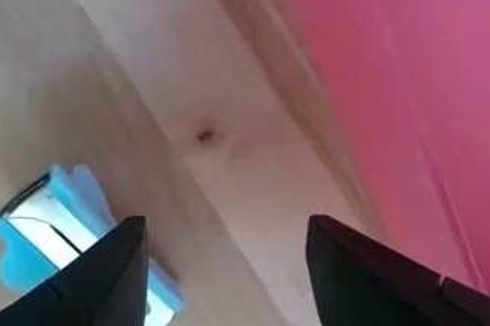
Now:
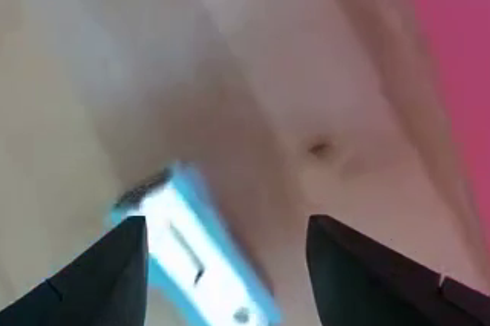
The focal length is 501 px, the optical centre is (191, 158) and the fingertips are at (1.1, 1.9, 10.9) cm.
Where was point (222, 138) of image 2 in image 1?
[109, 135]
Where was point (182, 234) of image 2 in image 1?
[63, 233]
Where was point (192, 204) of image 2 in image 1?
[68, 203]
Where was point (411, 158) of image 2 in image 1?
[297, 138]
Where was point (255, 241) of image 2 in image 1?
[154, 233]
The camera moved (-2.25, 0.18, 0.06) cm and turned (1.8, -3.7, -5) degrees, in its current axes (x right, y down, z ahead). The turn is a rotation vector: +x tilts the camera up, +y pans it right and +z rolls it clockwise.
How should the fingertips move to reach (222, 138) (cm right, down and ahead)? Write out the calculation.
Same point in image 1: (109, 135)
Lens distortion: small
Without the rotation = (109, 135) rotated by (-1.8, 3.7, 5) degrees = (144, 145)
Disparity in x = 144 − 222 = -78 px
Pixels from centre = 144 − 191 = -47 px
Depth = (focal length × move right − pixels from centre × move ahead) ÷ disparity = (501 × (-2.25) − (-47) × 0.06) ÷ (-78) = (-1127.25 − (-2.82)) ÷ (-78) = -1124.43 ÷ (-78) = 14.4 cm
Right of the camera = (x − centre x) × depth ÷ focal length = (222 − 191) × 14.4 ÷ 501 = 0.9 cm
Down from the camera = (y − centre y) × depth ÷ focal length = (138 − 158) × 14.4 ÷ 501 = -0.6 cm
From the fingertips = (right, down, depth) − fingertips = (0.9, -0.6, 14.4) − (1.1, 1.9, 10.9) = (-0.2, -2.5, 3.5) cm
Between the fingers? no
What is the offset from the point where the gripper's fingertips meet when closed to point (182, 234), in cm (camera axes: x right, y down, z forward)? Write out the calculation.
Same point in image 1: (63, 233)
Lens distortion: small
Without the rotation = (63, 233) rotated by (-1.8, 3.7, 5) degrees = (90, 238)
Disparity in x = 90 − 182 = -92 px
Pixels from centre = 90 − 191 = -101 px
Depth = (focal length × move right − pixels from centre × move ahead) ÷ disparity = (501 × (-2.25) − (-101) × 0.06) ÷ (-92) = (-1127.25 − (-6.06)) ÷ (-92) = -1121.19 ÷ (-92) = 12.2 cm
Right of the camera = (x − centre x) × depth ÷ focal length = (182 − 191) × 12.2 ÷ 501 = -0.2 cm
Down from the camera = (y − centre y) × depth ÷ focal length = (234 − 158) × 12.2 ÷ 501 = 1.9 cm
From the fingertips = (right, down, depth) − fingertips = (-0.2, 1.9, 12.2) − (1.1, 1.9, 10.9) = (-1.3, 0.0, 1.3) cm
Between the fingers? maybe
